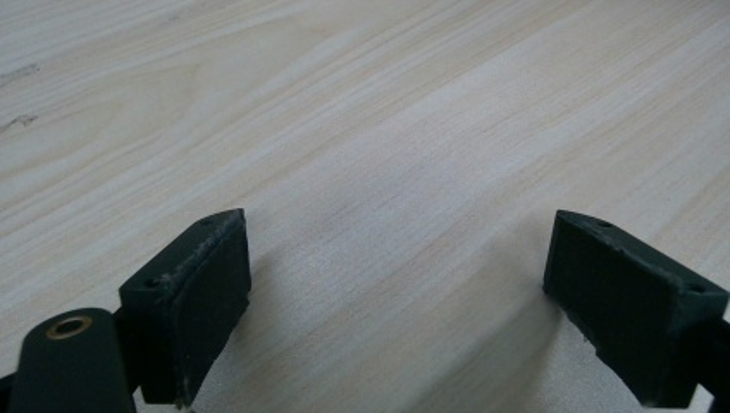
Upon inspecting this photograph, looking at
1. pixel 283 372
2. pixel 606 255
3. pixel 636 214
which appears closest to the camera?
pixel 606 255

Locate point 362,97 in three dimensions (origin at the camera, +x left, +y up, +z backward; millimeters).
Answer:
(0, 40, -138)

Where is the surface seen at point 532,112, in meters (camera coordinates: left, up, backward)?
(-0.062, 0.034, -0.135)

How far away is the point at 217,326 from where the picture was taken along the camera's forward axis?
7.4 cm

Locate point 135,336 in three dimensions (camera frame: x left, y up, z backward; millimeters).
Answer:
(37, -21, -61)

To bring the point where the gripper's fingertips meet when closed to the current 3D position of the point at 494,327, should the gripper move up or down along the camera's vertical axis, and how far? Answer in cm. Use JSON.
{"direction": "down", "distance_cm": 2.6}

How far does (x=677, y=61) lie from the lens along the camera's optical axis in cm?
14.7

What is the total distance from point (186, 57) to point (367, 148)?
0.279ft

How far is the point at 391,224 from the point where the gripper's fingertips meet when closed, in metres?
0.003

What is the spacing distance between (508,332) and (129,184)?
124 millimetres

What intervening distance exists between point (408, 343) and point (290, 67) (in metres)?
0.11

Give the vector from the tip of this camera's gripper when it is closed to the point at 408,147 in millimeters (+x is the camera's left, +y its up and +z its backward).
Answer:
(-5, 27, -15)

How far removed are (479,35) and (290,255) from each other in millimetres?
119

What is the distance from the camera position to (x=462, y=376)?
9.5 cm

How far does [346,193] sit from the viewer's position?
0.12m

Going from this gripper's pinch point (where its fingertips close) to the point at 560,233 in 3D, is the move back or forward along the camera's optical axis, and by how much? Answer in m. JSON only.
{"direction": "back", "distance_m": 0.027}

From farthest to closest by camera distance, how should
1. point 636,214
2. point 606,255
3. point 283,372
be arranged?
point 636,214 > point 283,372 > point 606,255

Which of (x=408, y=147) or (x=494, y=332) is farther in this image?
(x=408, y=147)

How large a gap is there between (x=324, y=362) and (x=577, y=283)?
0.208 feet

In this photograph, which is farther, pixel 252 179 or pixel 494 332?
pixel 252 179

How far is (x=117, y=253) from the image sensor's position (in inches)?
4.33

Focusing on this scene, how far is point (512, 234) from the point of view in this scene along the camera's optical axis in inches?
4.44

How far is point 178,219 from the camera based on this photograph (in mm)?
115

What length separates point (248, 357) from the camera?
97 millimetres

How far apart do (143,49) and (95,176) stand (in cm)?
6.1

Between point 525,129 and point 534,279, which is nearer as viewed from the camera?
point 534,279

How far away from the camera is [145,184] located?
12.1 centimetres
